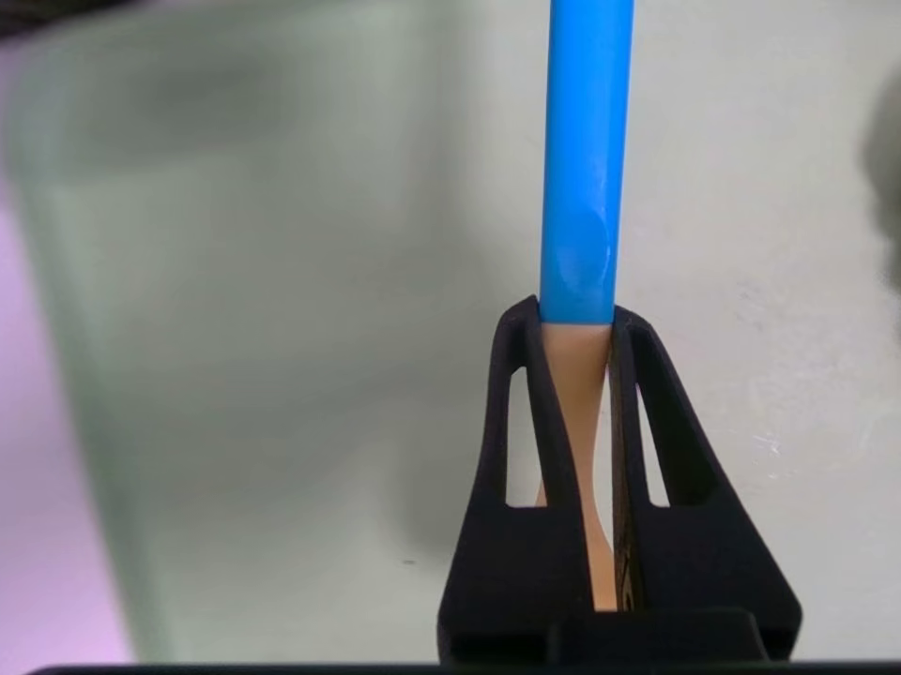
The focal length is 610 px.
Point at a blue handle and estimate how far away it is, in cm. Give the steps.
Location: (574, 162)
Edge pixels: (544, 159), (623, 163)
Size in the image = √((623 − 544)² + (163 − 159)²) = 79 px
Physical size ≈ 1.6 cm
Distance = focal length × physical size ÷ size in the image = 610 × 1.6 ÷ 79 = 12.4 cm
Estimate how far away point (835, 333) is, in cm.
18.6
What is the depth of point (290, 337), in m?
0.190
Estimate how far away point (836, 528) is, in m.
0.191
